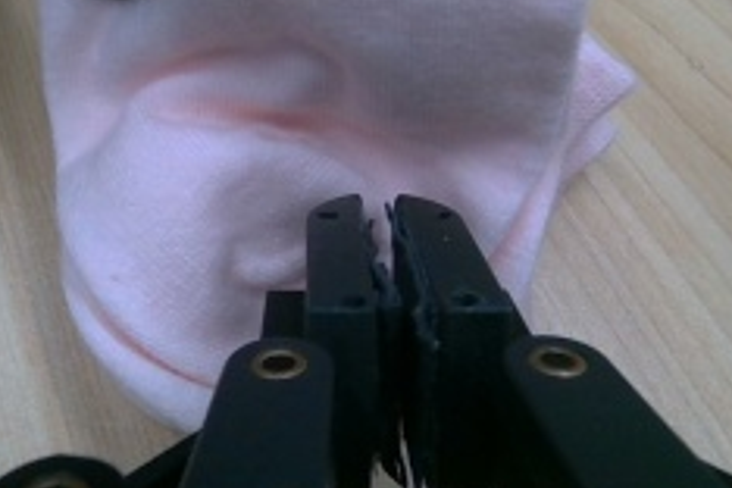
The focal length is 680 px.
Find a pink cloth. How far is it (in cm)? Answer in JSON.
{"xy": [351, 54], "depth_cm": 8.5}
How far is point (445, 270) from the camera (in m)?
0.071
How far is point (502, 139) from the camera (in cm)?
9.2
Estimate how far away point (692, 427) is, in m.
0.117
